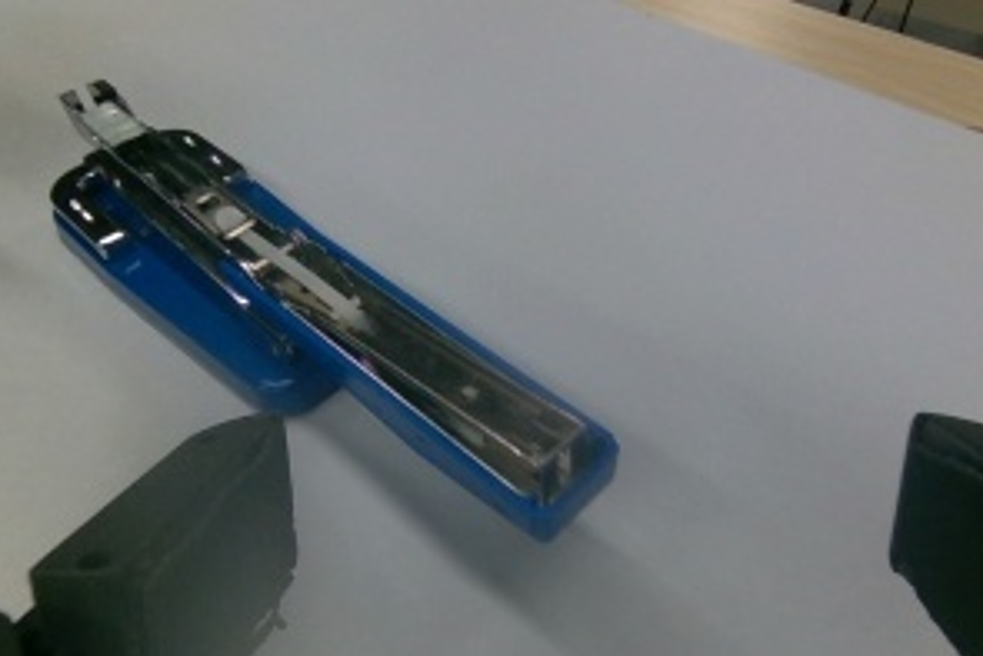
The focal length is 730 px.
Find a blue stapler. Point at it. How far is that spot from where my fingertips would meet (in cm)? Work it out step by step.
Where the fingertips would meet: at (582, 441), depth ~ 11.2 cm
Blue stapler: at (298, 324), depth ~ 17.4 cm
Forward = object depth - fingertip depth = 17.4 - 11.2 = 6.2 cm
Right of the fingertips ~ -6.3 cm
Down from the fingertips ~ -2.4 cm
Total distance = sqrt(forward**2 + right**2 + down**2) = sqrt(6.2**2 + (-6.3)**2 + (-2.4)**2) = 9.2 cm
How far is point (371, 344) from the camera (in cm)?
16.5
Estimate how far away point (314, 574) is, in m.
0.166
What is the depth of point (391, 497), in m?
0.177
